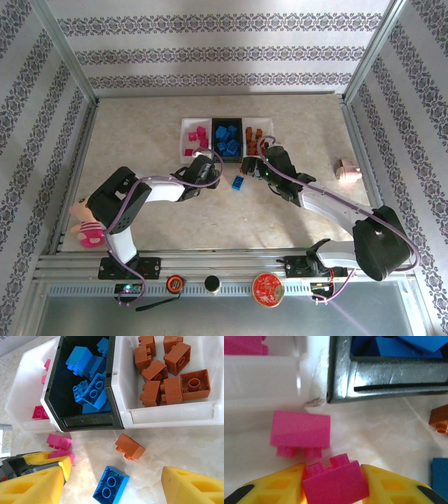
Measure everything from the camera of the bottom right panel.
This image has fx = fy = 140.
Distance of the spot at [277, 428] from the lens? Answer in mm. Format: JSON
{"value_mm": 72}
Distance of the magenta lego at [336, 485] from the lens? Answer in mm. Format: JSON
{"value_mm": 70}
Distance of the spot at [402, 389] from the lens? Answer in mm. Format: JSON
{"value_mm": 99}
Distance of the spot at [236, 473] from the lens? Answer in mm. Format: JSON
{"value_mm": 88}
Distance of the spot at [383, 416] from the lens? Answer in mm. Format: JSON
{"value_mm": 128}
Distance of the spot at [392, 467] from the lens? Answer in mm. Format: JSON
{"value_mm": 117}
